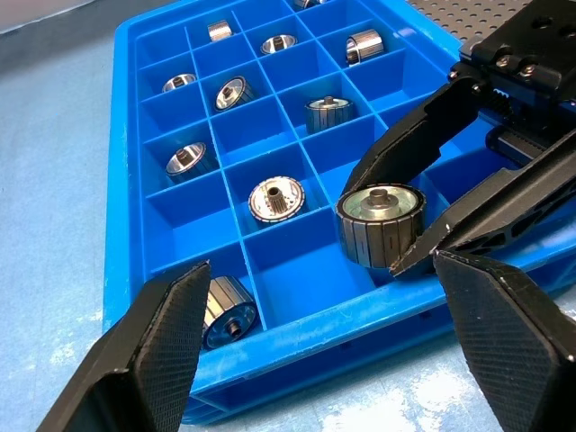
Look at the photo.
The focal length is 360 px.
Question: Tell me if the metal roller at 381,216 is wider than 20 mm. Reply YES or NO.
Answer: YES

